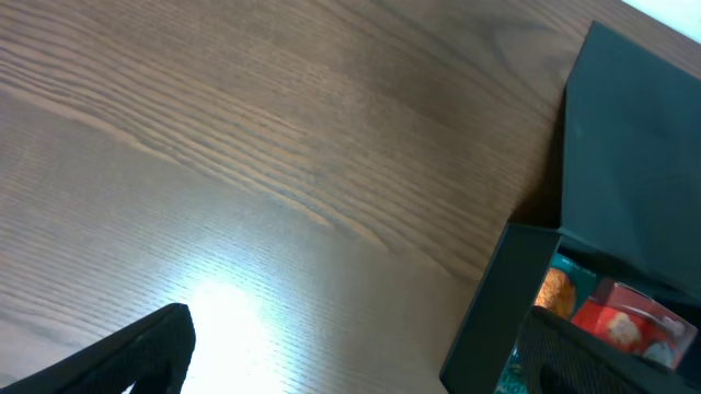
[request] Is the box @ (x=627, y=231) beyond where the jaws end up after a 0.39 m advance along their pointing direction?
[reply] no
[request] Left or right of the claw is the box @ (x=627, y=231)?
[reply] right
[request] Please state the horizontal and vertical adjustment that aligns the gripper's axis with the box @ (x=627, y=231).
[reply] 0.251 m to the right; 0.097 m down
